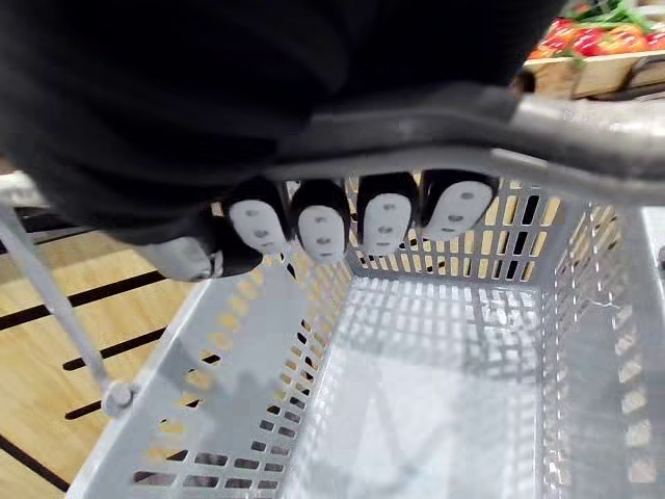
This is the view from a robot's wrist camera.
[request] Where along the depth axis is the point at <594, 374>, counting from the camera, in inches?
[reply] 7.7 in
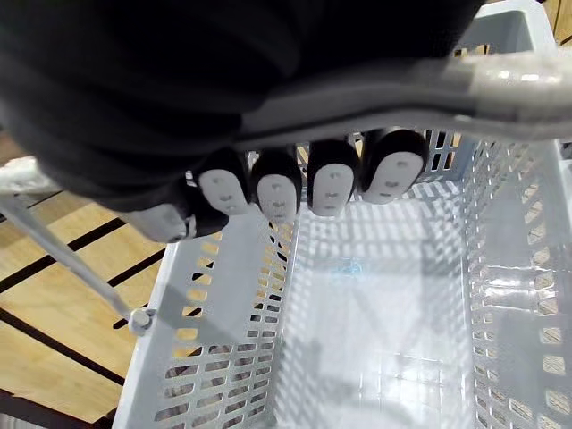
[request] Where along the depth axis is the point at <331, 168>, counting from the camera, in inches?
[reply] 3.4 in
